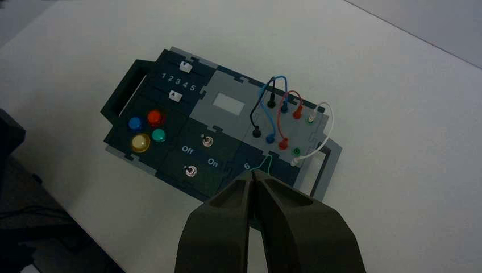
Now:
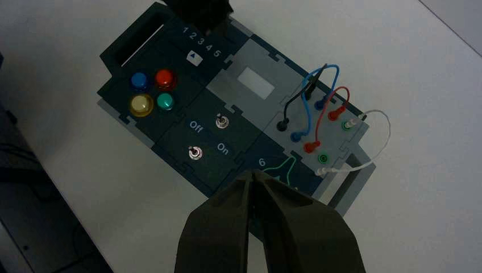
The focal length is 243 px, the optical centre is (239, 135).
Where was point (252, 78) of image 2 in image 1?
[224, 100]
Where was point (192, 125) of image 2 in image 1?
[184, 149]
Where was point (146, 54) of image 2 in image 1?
[136, 102]
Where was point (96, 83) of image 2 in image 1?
[101, 134]
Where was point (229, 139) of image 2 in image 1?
[216, 153]
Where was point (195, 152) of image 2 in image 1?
[190, 170]
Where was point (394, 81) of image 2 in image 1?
[349, 74]
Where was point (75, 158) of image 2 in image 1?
[95, 201]
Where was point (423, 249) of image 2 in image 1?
[409, 211]
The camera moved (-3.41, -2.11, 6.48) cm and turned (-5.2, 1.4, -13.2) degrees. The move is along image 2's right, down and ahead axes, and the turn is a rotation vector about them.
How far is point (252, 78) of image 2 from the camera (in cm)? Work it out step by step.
Match in image 1: (224, 100)
Lens distortion: small
Corrected for the turn = (224, 100) rotated by (5.2, -1.4, 13.2) degrees = (229, 74)
Parallax in x = 229 - 252 = -23 px
Pixels from centre = 229 - 239 = -10 px
Depth = (focal length * move right - pixels from centre * move ahead) / parallax = (243 * (-3.41) - (-10) * 6.48) / (-23) = (-828.63 - (-64.8)) / (-23) = -763.83 / (-23) = 33.2 cm
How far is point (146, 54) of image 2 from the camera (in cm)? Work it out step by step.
Match in image 1: (136, 102)
Lens distortion: small
Corrected for the turn = (136, 102) rotated by (5.2, -1.4, 13.2) degrees = (140, 55)
Parallax in x = 140 - 146 = -6 px, too small to triangulate
Estimated depth: about 33.9 cm
